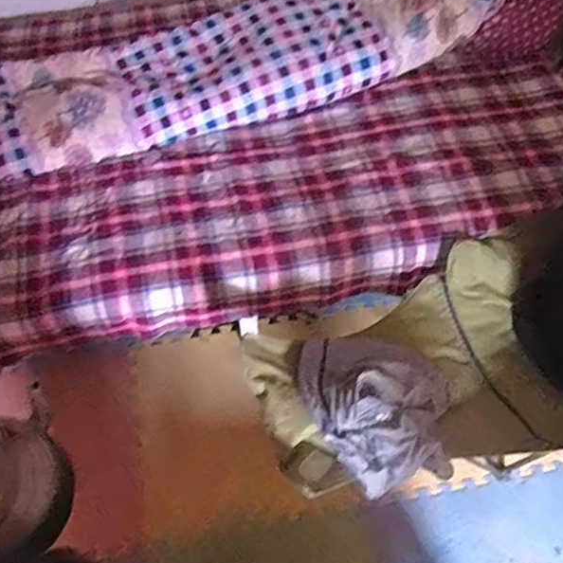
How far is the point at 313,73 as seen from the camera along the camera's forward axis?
1.362 metres

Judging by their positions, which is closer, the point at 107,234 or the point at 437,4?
the point at 107,234

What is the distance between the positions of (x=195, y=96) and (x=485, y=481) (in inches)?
48.10

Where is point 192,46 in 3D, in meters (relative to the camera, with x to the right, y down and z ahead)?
(-0.237, -0.627, 1.393)

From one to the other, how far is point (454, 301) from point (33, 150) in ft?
3.523

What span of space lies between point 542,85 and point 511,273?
549mm

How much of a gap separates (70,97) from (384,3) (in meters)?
0.858

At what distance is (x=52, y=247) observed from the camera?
4.000 ft

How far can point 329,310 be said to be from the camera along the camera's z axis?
1.622 meters

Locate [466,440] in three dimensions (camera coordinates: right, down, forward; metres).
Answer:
(0.357, 0.307, 1.072)

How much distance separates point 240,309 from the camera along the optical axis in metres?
1.288

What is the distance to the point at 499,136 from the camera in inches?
53.95

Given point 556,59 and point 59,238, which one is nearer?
point 59,238

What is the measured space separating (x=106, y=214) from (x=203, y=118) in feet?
1.157

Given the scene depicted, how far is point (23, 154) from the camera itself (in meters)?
1.256

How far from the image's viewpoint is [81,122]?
4.277ft

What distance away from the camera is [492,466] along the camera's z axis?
1.399 metres

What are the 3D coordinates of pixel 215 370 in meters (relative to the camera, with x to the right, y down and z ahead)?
(-0.205, 0.272, 1.640)

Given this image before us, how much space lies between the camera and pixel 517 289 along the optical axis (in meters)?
1.240

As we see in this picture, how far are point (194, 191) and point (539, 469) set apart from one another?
1.103 meters

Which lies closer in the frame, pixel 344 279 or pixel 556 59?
pixel 344 279
